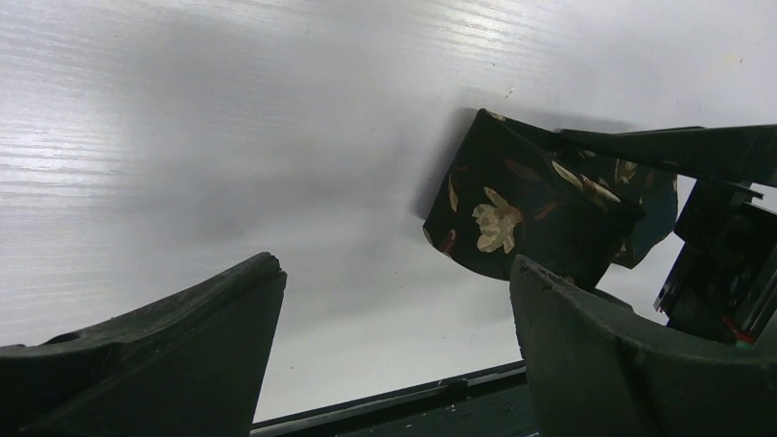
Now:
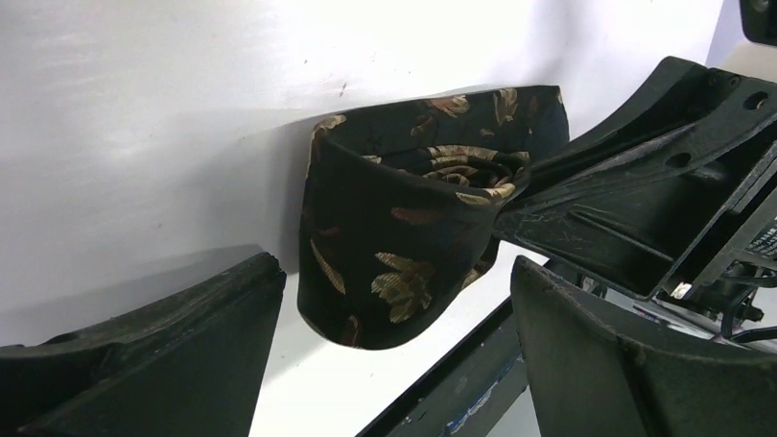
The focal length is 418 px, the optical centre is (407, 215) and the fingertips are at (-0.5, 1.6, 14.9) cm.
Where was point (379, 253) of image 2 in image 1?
[486, 187]
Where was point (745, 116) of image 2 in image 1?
out of view
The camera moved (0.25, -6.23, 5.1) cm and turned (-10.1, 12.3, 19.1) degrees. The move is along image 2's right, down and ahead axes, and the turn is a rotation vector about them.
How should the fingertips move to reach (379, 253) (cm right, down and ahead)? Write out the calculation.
Same point in image 1: (486, 187)
Lens distortion: small
With the camera's turn undone = (486, 187) rotated by (10.1, -12.3, -19.1) degrees = (372, 103)
Disparity in y = 103 - 253 = -150 px
Pixels from centre = 103 - 215 = -112 px
Depth = (focal length * move down - pixels from centre * move ahead) / disparity = (418 * (-6.23) - (-112) * 5.1) / (-150) = (-2604.14 - (-571.2)) / (-150) = -2032.94 / (-150) = 13.6 cm
Right of the camera = (x - centre x) * depth / focal length = (379 - 407) * 13.6 / 418 = -0.9 cm
Down from the camera = (y - centre y) * depth / focal length = (253 - 215) * 13.6 / 418 = 1.2 cm
Offset = (right, down, depth) - fingertips = (-0.9, 1.2, 13.6) - (-0.5, 1.6, 14.9) = (-0.4, -0.4, -1.3) cm
Is that point where the fingertips would close? maybe
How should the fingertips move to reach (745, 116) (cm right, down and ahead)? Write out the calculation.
Same point in image 1: out of view, so can't triangulate
Estimated depth: about 16.3 cm
Right of the camera: about 13.4 cm
Down from the camera: about -3.9 cm
Offset = (right, down, depth) - fingertips = (13.4, -3.9, 16.3) - (-0.5, 1.6, 14.9) = (13.9, -5.5, 1.4) cm
Is that point where the fingertips would close? no
